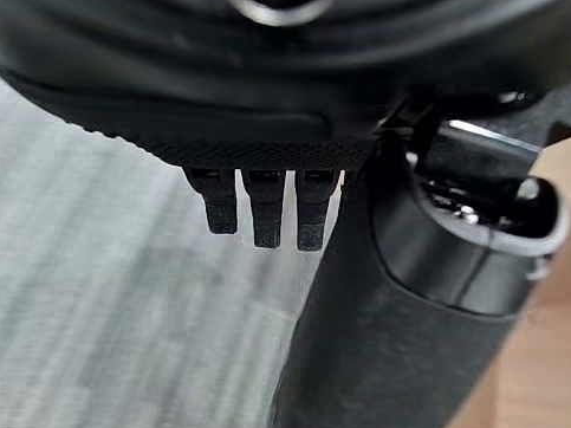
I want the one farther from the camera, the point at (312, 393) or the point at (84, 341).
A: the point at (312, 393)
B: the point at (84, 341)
B
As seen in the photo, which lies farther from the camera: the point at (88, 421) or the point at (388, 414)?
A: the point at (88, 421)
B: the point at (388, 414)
A
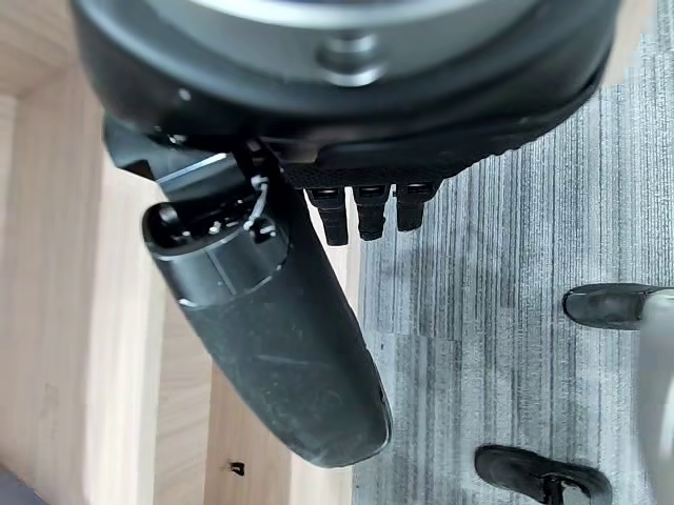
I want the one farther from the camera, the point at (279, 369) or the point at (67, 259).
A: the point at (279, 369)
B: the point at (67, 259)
B
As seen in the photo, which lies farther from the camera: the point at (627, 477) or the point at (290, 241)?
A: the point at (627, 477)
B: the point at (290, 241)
A
